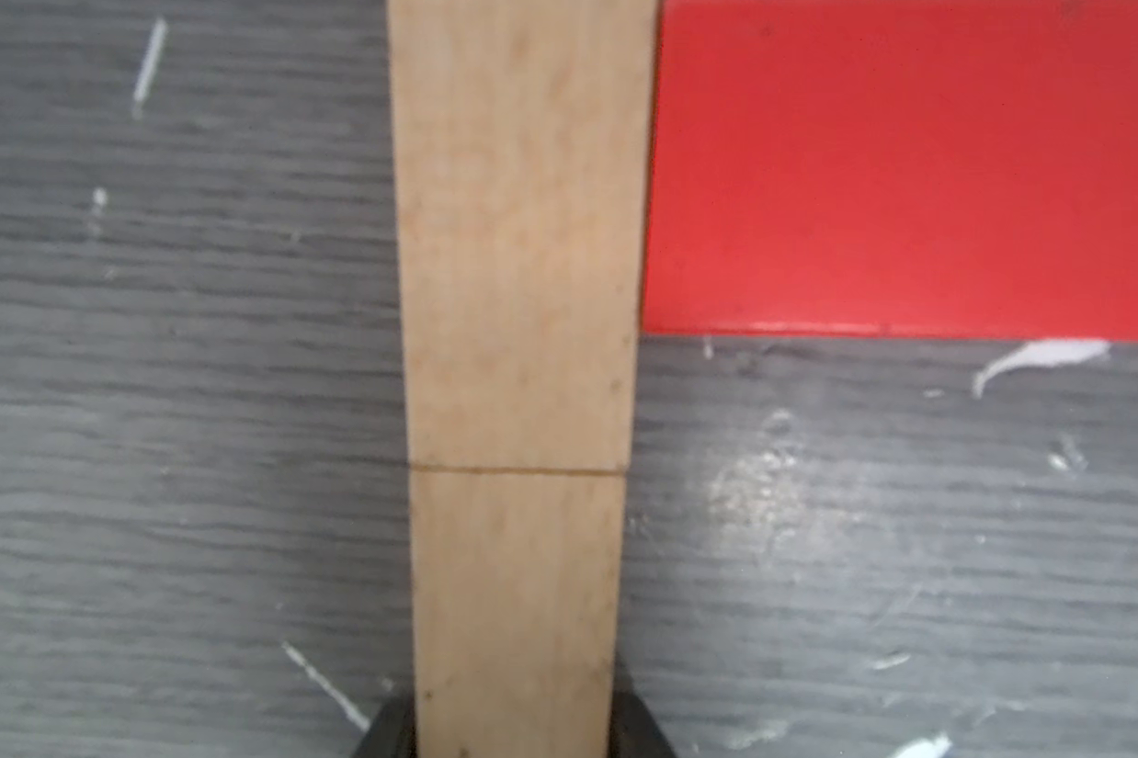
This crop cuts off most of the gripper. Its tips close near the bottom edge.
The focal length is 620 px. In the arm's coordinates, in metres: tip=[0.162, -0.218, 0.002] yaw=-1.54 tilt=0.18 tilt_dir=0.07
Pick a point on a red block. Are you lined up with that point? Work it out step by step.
Red block: pixel (977, 164)
Going straight down, the gripper lands at: (500, 735)
Gap right in the image: about 0.042 m
Gap up in the image: about 0.078 m
Image right, in the arm's axes = (cos(yaw), sin(yaw)) = (cos(-1.54), sin(-1.54)) = (0.031, -1.000)
Image up, in the arm's axes = (-sin(yaw), cos(yaw)) = (1.000, 0.031)
Move = gap right * image right + gap up * image up = 0.042 * (0.031, -1.000) + 0.078 * (1.000, 0.031) = (0.079, -0.040) m
New position = tip + move = (0.162, -0.218) + (0.079, -0.040) = (0.241, -0.258) m
Length of the move = sqrt(0.079^2 + (-0.040)^2) = 0.089 m
Lined up (within 0.02 m)? 0.089 >= 0.02, so no
